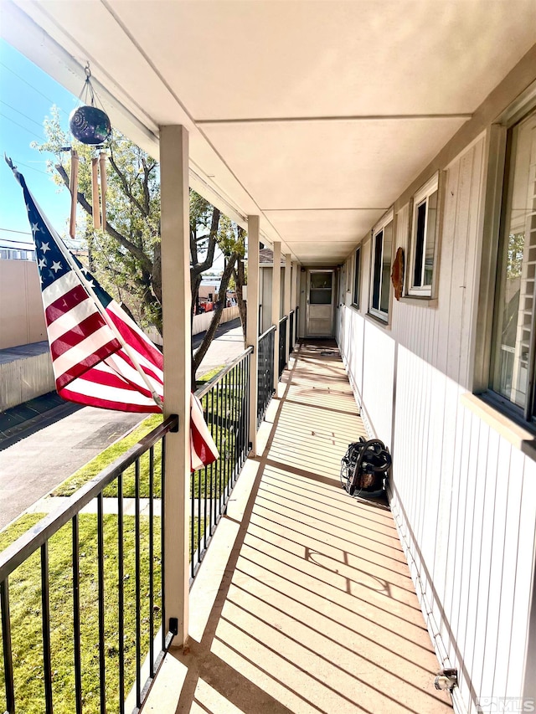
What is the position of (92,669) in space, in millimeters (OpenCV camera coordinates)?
(-842, 1499, 2178)

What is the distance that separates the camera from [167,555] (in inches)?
78.0

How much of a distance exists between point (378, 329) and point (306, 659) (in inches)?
121

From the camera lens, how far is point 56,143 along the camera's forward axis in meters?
7.57

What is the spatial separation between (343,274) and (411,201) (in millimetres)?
7574

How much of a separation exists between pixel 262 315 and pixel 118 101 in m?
12.3

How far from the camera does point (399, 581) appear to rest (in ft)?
7.91

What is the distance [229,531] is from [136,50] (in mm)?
2511

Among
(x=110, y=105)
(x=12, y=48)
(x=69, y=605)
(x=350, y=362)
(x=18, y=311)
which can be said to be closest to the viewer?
(x=12, y=48)

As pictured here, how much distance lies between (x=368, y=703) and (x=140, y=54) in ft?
7.72

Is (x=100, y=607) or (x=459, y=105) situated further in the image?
(x=459, y=105)

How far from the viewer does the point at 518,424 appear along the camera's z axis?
4.21 ft

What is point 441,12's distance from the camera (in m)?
1.13

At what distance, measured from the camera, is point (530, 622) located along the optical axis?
112 centimetres

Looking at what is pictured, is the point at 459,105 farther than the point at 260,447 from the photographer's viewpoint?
No

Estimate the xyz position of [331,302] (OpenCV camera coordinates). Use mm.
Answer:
(1916, -1650, 13750)

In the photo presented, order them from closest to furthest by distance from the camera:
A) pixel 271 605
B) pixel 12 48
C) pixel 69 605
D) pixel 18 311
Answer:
pixel 12 48, pixel 271 605, pixel 69 605, pixel 18 311

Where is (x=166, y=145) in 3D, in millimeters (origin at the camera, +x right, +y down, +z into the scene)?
(-427, -889, 1904)

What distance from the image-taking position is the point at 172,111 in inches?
69.1

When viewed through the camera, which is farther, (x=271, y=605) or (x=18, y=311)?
(x=18, y=311)

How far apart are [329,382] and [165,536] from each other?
5714mm

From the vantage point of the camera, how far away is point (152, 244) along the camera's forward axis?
272 inches

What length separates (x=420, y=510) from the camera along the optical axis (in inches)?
94.3
